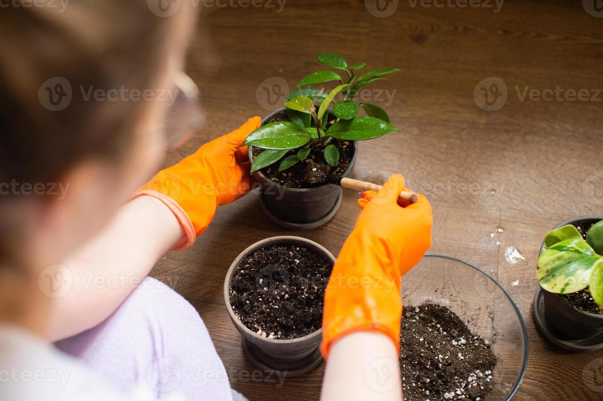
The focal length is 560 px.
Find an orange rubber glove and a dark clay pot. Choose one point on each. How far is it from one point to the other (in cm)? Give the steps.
Orange rubber glove: at (375, 264), depth ≈ 59.7 cm
Dark clay pot: at (275, 348), depth ≈ 62.4 cm
Difference in the image plane ≈ 14.3 cm
Depth difference = 62.4 - 59.7 = 2.7 cm
Total distance = sqrt(difference in the image plane^2 + depth difference^2) = sqrt(14.3^2 + 2.7^2) = 14.6 cm
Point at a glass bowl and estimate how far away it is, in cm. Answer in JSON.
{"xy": [475, 313], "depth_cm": 70.4}
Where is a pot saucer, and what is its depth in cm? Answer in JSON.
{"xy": [301, 225], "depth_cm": 78.3}
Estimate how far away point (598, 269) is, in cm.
58.2
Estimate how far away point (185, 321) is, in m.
0.639
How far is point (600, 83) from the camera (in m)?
0.904
